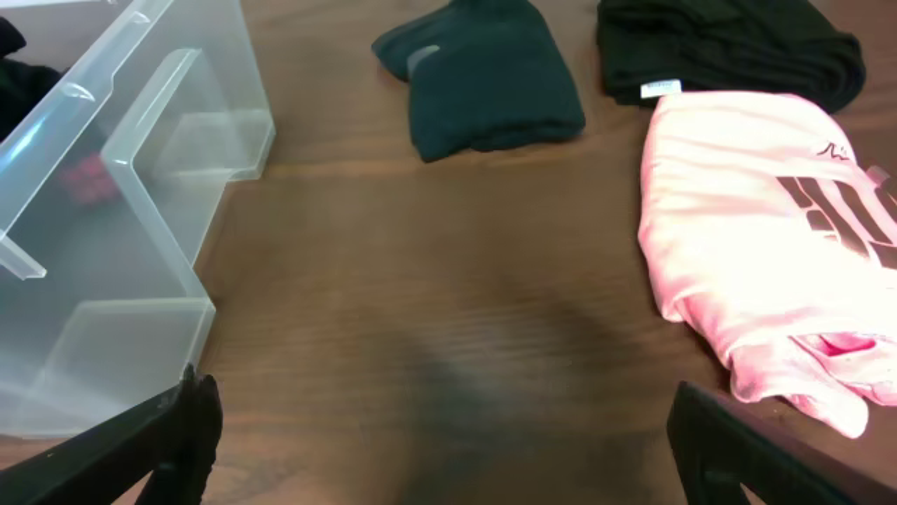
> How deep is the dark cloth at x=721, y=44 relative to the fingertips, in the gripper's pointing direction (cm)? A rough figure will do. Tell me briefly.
27 centimeters more.
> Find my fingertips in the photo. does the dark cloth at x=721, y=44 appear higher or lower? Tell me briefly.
The dark cloth at x=721, y=44 is higher in the photo.
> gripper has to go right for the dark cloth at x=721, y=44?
yes
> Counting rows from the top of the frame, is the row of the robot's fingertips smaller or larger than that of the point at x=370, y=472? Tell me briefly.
The row number is smaller for the robot's fingertips.
